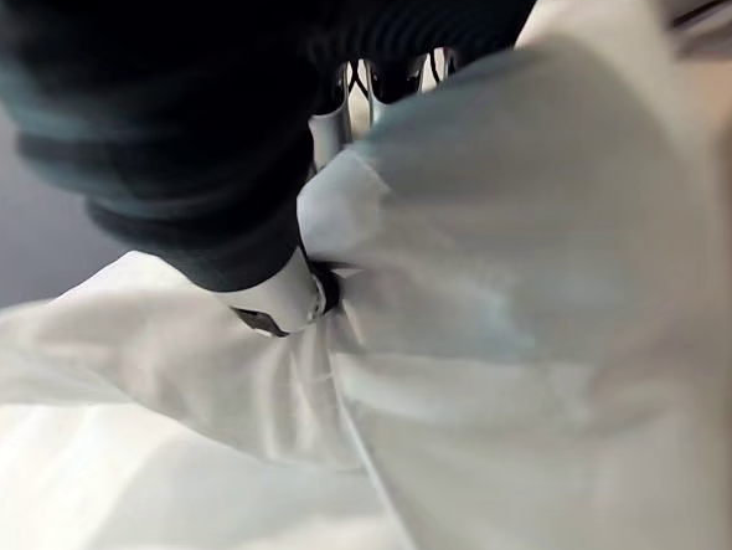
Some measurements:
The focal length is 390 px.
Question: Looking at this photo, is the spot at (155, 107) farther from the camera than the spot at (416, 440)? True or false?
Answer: False.

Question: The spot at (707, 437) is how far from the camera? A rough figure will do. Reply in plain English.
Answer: Around 5 inches.

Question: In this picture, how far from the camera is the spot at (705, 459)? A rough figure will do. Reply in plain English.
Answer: It's roughly 4 inches from the lens.

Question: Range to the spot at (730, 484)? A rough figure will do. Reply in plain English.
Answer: Around 4 inches.

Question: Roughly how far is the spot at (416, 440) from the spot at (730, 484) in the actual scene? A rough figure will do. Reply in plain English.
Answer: About 4 inches.

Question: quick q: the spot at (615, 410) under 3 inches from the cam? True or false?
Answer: False.

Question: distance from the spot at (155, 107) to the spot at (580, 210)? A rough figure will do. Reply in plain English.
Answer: Looks like 5 inches.

